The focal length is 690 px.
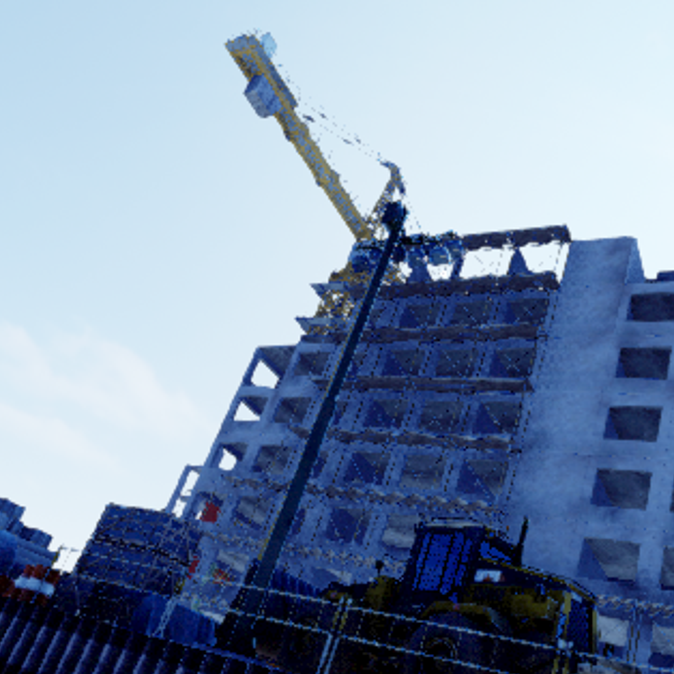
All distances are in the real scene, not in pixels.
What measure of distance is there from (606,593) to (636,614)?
5.77ft

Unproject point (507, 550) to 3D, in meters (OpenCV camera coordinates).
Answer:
(3.86, 4.84, 14.65)

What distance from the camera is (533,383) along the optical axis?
40721 millimetres

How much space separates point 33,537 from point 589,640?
21271mm

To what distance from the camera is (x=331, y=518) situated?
42.4 meters

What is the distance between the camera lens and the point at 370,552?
3923cm

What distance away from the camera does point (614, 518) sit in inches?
1297

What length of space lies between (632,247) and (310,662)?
3741 cm

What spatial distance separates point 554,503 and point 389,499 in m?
9.88

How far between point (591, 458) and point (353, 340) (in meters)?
24.8

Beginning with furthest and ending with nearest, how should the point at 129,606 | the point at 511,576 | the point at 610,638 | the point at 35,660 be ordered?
1. the point at 610,638
2. the point at 129,606
3. the point at 35,660
4. the point at 511,576

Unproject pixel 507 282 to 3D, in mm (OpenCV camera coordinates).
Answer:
(11411, -3430, 45402)

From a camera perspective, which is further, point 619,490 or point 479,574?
point 619,490

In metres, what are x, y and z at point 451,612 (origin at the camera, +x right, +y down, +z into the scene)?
(2.17, 5.25, 12.25)

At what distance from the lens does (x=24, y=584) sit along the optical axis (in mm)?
16894

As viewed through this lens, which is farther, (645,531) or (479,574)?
(645,531)

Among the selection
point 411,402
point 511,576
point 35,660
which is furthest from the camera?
point 411,402

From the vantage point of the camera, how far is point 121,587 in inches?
604

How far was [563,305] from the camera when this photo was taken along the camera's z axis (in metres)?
43.2

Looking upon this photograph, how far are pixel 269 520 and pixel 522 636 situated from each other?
1373 inches

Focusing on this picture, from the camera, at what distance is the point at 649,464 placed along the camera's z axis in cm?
3377

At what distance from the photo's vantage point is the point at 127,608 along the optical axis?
14924 millimetres

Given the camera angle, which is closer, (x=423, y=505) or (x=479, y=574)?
(x=479, y=574)
